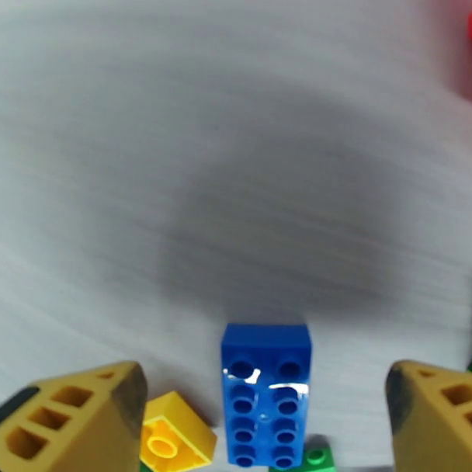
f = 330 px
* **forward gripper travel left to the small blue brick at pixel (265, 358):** 13 mm
